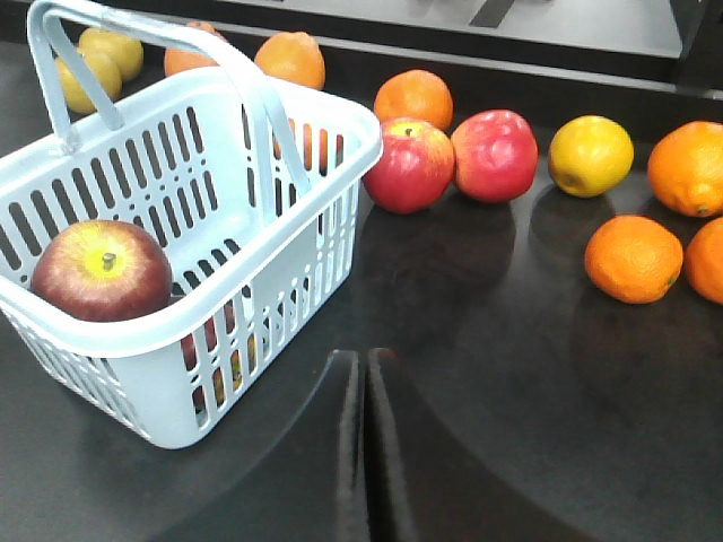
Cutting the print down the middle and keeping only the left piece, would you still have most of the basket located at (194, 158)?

Yes

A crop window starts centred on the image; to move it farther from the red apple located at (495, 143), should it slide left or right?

Left

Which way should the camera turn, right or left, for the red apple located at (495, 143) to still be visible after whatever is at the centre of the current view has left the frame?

Right

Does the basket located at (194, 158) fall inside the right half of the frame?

No

